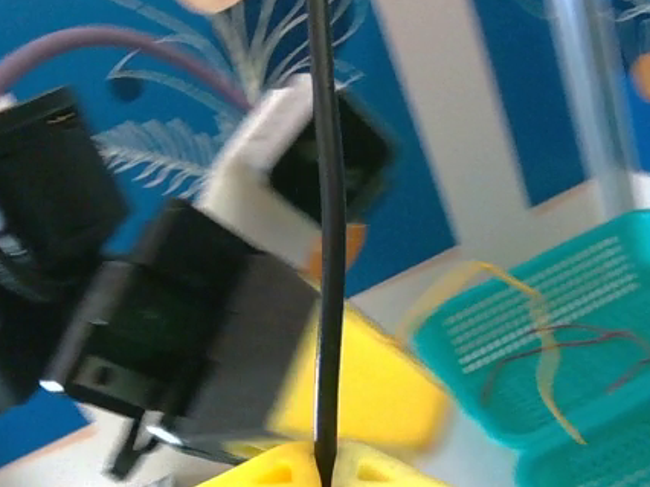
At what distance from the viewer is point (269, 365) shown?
0.157 m

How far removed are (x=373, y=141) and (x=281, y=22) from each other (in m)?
0.517

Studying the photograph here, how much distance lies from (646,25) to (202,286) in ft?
2.229

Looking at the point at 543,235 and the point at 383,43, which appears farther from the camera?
the point at 543,235

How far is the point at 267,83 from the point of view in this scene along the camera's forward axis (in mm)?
694

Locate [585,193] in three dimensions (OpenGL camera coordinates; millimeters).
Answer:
(362, 70, -838)

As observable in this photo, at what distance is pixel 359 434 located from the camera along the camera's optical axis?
141mm

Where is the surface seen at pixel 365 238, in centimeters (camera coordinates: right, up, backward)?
(5.2, 0.6, -77.9)

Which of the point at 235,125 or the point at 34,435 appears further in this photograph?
the point at 34,435

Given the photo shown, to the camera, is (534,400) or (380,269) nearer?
(534,400)

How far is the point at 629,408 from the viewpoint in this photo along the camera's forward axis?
19.32 inches

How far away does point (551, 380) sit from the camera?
0.699 m

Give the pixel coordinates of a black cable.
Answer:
[328, 200]

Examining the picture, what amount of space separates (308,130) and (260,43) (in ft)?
1.700

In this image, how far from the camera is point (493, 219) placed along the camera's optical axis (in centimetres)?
81.5

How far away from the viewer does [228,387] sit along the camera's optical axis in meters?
0.164

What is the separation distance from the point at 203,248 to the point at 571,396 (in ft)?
1.967

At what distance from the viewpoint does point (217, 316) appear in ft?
0.607
